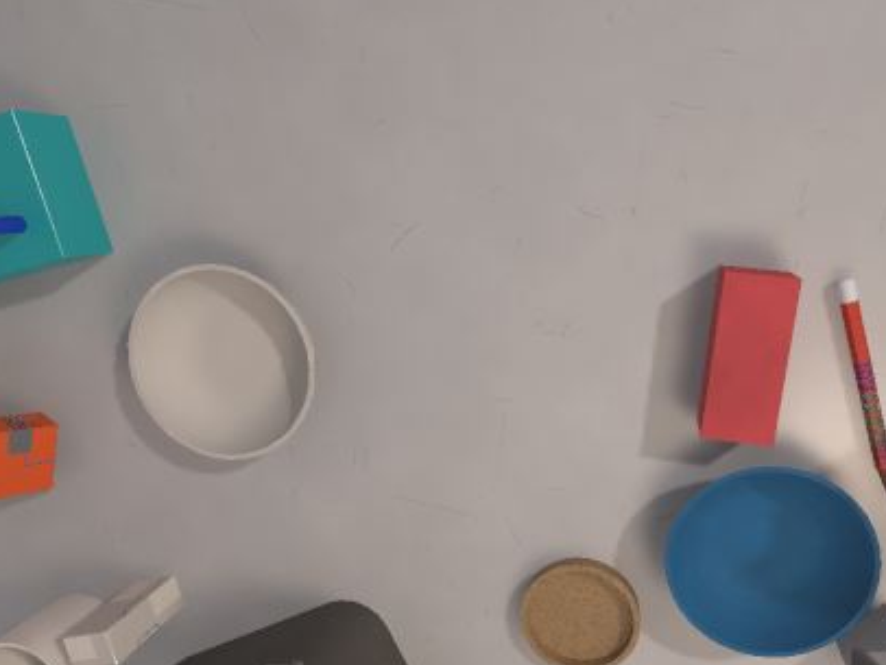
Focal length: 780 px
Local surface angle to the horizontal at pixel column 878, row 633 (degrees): 90 deg
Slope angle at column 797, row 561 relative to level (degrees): 1 deg
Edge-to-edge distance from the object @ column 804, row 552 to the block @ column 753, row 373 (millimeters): 11 millimetres
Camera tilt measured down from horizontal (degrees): 72 deg
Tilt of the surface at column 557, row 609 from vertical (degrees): 90 deg
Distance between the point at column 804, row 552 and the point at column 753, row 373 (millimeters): 116 millimetres
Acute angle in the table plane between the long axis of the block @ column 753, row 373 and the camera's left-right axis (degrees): 86 deg
